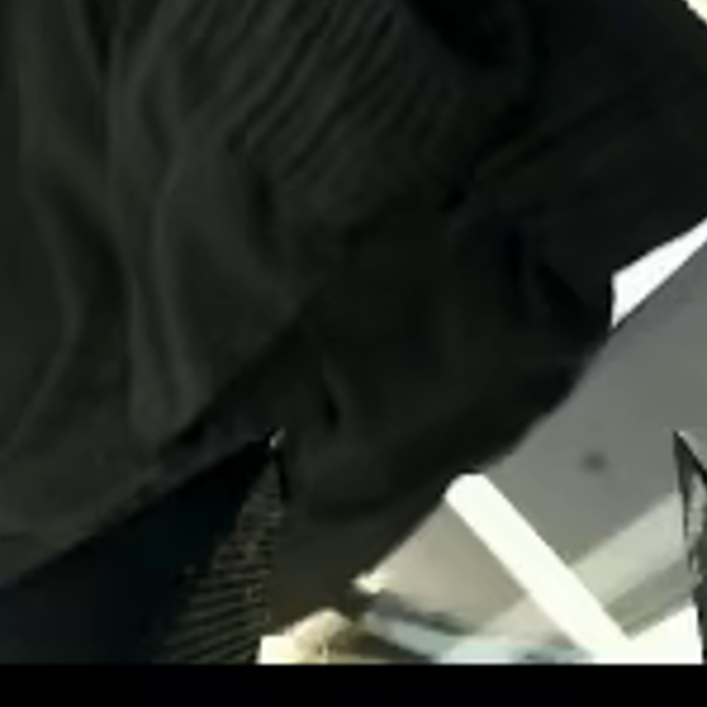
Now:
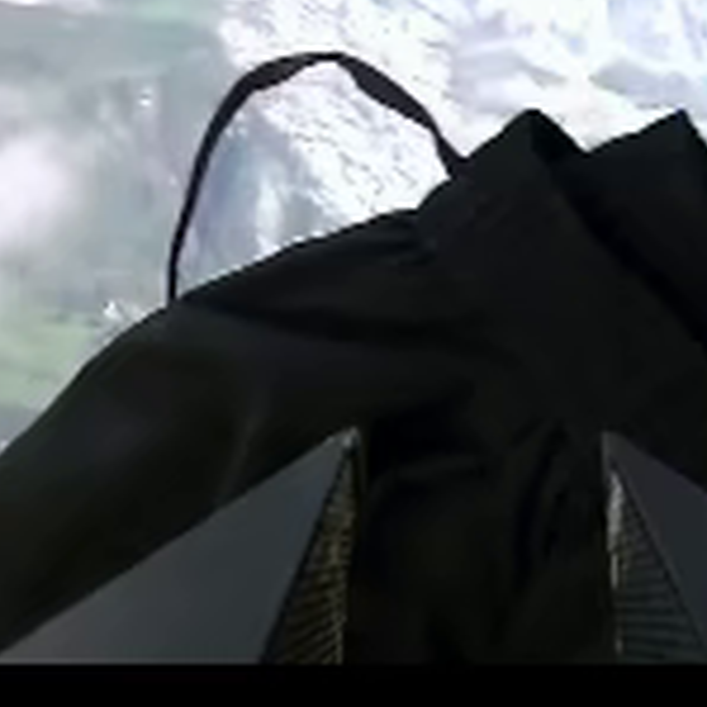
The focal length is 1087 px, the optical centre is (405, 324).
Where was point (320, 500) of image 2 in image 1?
on the gripper
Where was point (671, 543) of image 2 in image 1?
on the gripper
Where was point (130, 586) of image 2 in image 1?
on the gripper
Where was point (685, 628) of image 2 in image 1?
on the gripper
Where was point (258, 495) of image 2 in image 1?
on the gripper
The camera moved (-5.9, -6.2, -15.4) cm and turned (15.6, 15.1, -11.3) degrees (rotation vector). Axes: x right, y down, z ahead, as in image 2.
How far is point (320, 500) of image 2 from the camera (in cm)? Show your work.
Same point in image 1: it moves with the camera, so can't triangulate
Depth by eye ≈ 14.9 cm
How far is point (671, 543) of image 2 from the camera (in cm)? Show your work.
Same point in image 1: it moves with the camera, so can't triangulate
Depth by eye ≈ 14.3 cm
